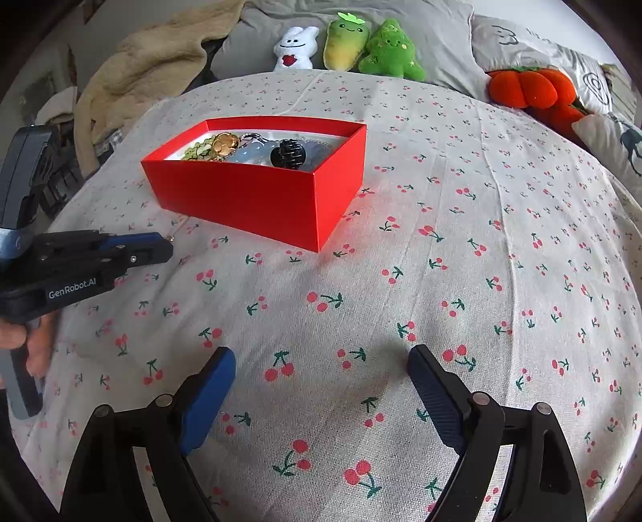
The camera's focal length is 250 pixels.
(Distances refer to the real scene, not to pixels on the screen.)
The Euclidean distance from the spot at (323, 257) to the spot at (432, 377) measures 9.3 centimetres.
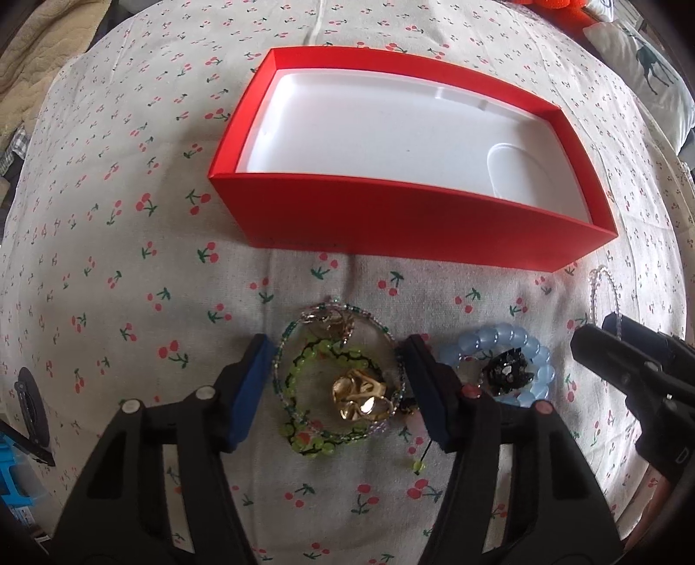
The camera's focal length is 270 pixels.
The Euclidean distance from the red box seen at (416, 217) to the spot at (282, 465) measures 11.8 centimetres.
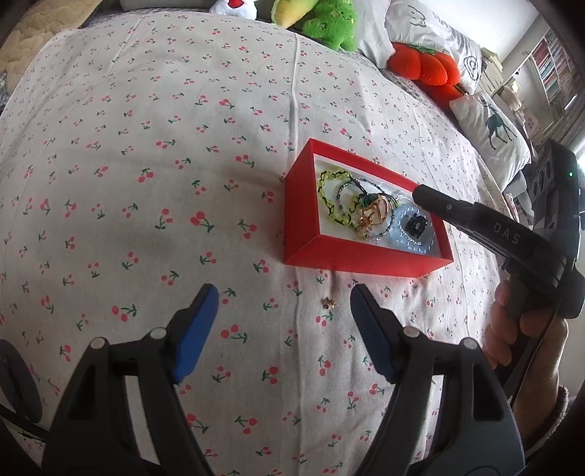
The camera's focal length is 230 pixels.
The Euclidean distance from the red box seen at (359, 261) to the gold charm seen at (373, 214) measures 4.4 centimetres.
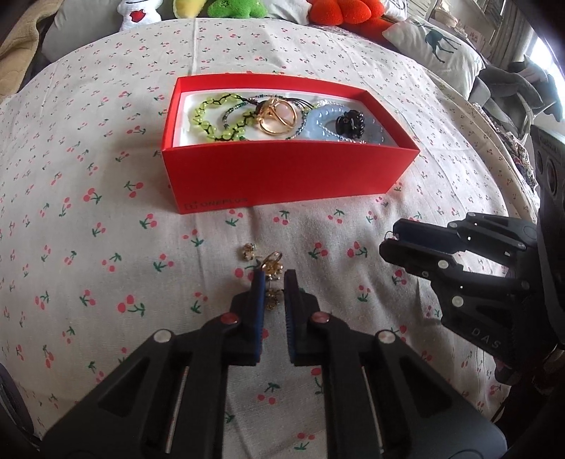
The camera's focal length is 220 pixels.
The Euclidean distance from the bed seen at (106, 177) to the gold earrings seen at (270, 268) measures 14.0 centimetres.
